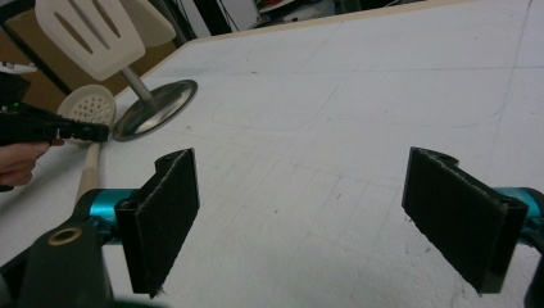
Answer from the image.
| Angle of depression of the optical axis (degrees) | 38° |
